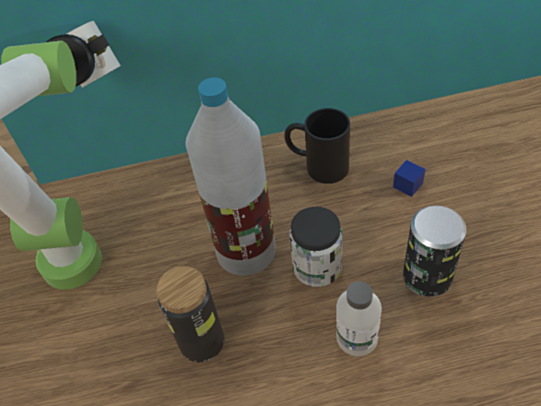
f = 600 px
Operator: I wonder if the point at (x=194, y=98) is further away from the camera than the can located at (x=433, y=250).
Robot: Yes
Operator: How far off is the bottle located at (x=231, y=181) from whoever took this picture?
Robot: 0.696 m
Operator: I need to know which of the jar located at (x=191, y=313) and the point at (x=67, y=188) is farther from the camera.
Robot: The point at (x=67, y=188)
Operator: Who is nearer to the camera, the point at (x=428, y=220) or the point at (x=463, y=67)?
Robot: The point at (x=428, y=220)
